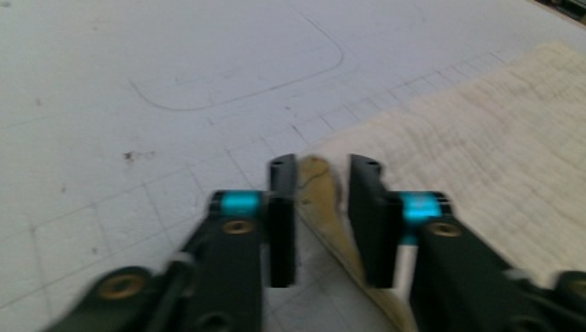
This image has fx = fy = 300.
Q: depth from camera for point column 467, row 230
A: 0.069 m
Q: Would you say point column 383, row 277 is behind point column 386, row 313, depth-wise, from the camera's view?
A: No
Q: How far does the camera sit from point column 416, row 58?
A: 0.239 m
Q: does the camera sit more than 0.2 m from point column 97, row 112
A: No
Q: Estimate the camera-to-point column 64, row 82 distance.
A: 0.158 m
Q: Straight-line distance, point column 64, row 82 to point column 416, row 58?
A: 0.238 m
